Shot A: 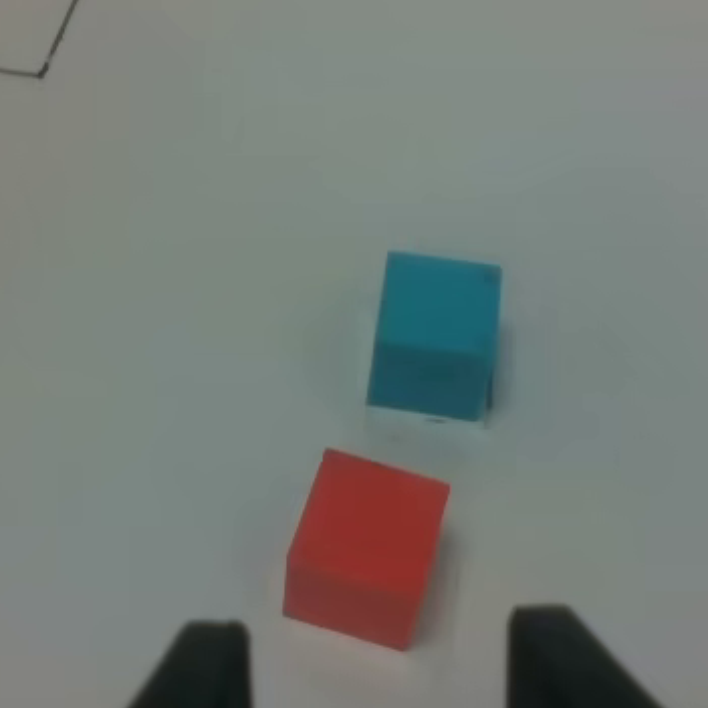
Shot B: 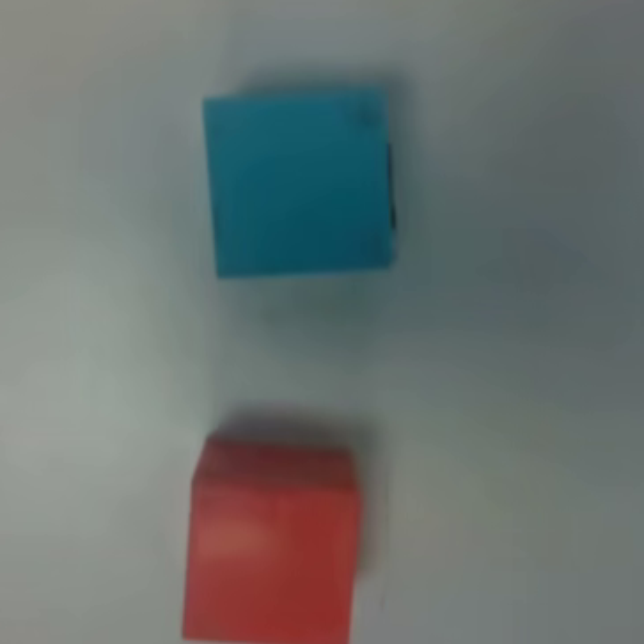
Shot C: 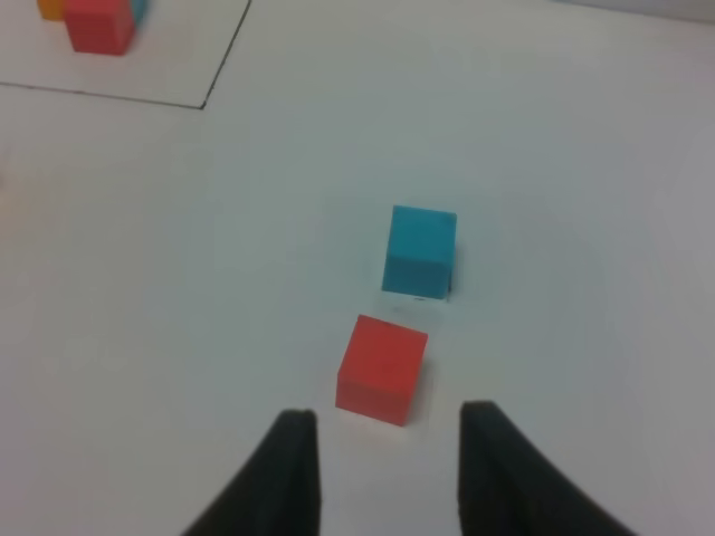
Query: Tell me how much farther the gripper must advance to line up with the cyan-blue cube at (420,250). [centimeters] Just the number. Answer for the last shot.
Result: 28.3
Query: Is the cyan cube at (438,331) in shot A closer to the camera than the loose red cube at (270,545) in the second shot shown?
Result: nope
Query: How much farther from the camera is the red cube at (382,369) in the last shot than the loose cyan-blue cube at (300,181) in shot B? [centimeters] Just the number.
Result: 12.4
